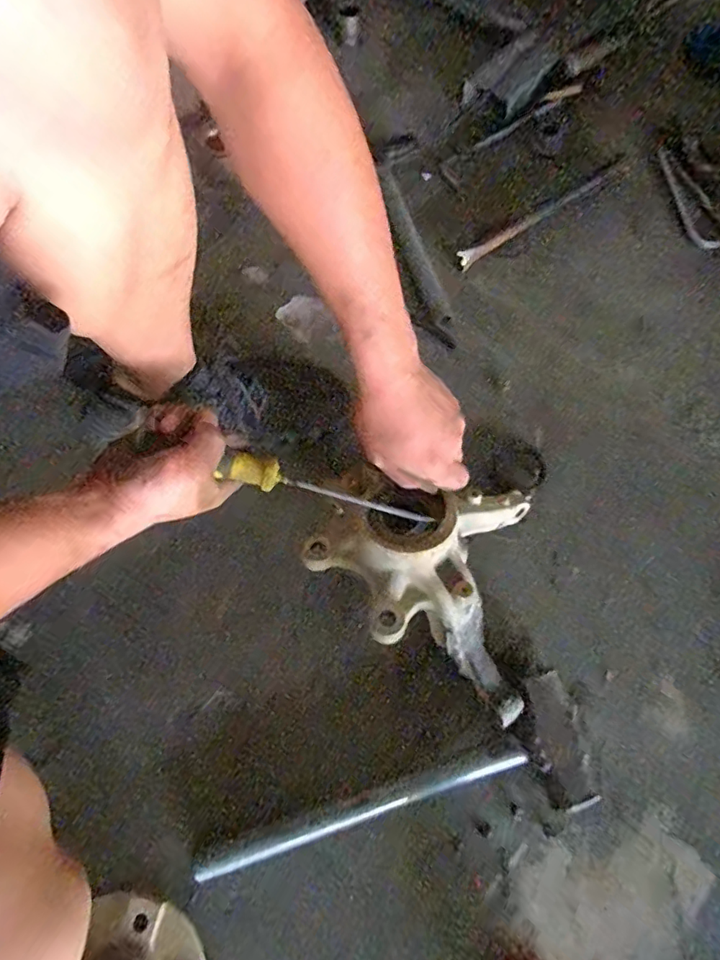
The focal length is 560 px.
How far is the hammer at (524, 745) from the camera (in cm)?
49.0
